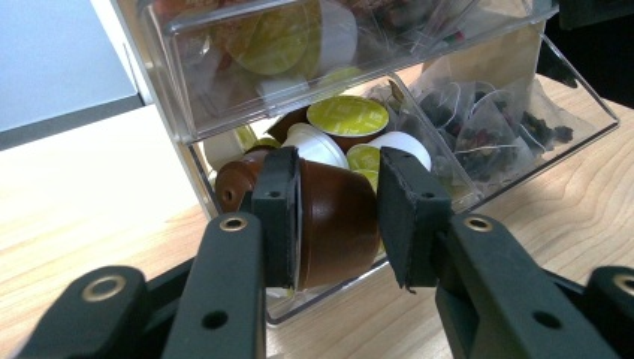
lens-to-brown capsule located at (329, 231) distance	10.1 cm.
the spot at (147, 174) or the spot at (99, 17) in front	The spot at (147, 174).
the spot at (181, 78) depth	12.0 cm.
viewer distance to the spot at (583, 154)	30.9 cm.
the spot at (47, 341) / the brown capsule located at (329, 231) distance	7.0 cm.
